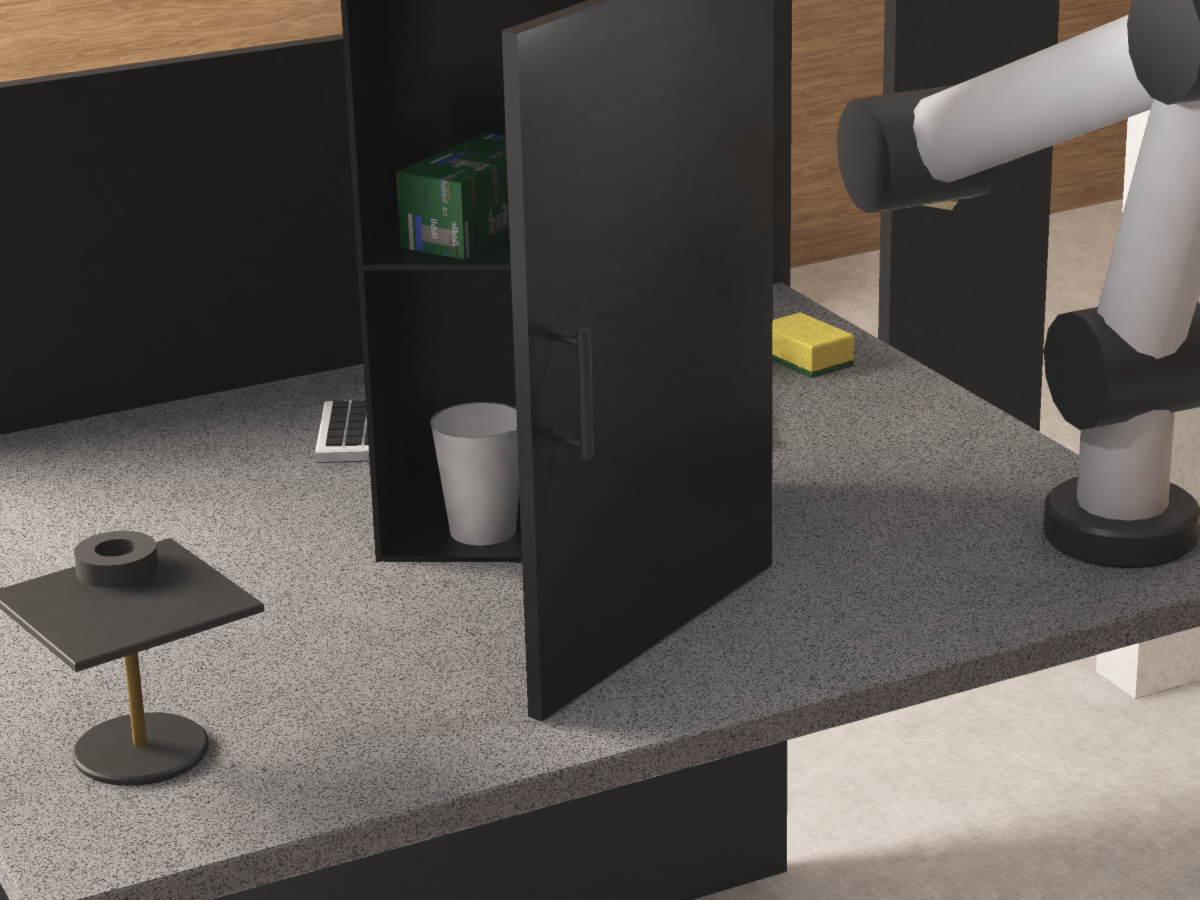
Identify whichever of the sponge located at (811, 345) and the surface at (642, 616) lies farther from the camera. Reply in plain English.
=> Of the sponge located at (811, 345) and the surface at (642, 616), the one with the larger depth is the sponge located at (811, 345).
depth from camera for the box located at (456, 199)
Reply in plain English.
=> Relative to the camera, the box located at (456, 199) sits at a depth of 7.4 ft.
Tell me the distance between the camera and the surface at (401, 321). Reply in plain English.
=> From where the picture was taken, the surface at (401, 321) is about 8.1 ft away.
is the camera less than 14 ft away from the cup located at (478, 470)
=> yes
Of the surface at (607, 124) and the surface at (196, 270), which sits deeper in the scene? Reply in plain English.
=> Depth comparison of the surface at (607, 124) and the surface at (196, 270): the farther is the surface at (196, 270).
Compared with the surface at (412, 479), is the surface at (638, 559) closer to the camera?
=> yes
